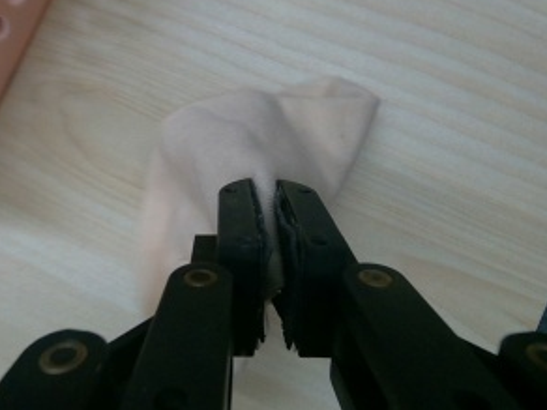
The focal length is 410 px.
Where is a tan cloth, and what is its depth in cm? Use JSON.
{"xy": [257, 135], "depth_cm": 14.5}
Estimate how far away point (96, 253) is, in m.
0.17
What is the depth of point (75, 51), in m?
0.17
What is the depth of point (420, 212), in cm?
16.3
